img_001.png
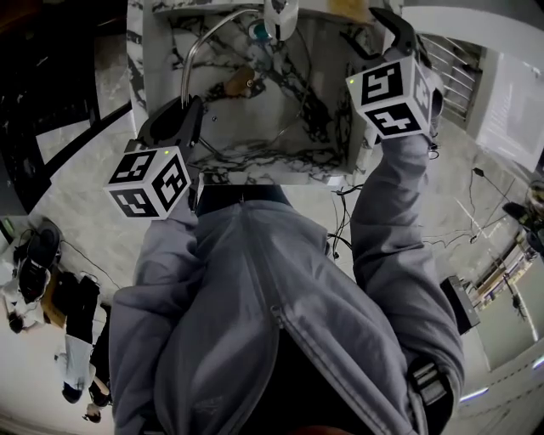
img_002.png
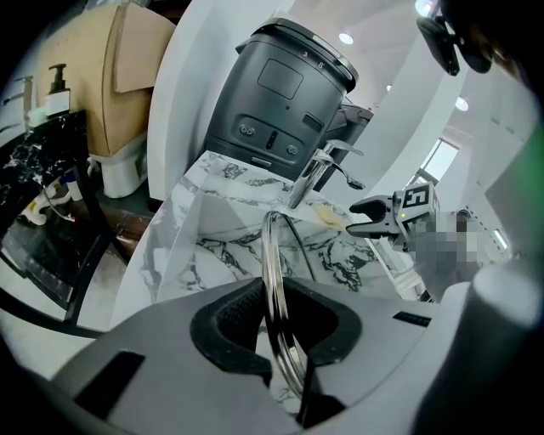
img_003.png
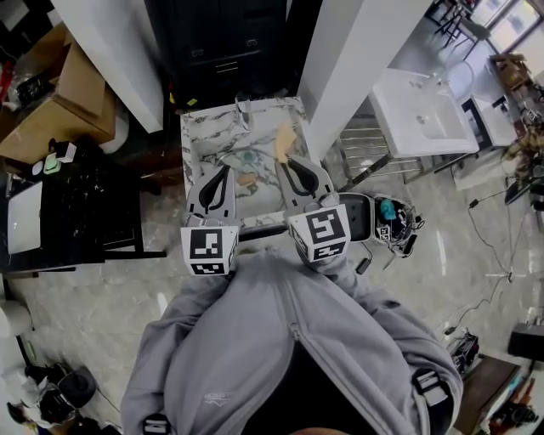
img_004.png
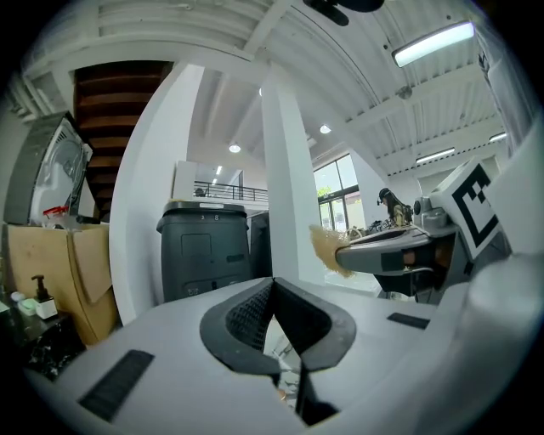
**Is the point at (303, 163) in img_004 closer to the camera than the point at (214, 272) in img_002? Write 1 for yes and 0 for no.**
0

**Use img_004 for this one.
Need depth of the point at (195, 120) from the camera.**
2902 mm

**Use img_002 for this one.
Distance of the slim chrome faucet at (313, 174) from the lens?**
263 mm

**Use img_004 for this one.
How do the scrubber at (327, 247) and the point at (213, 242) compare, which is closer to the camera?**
the scrubber at (327, 247)

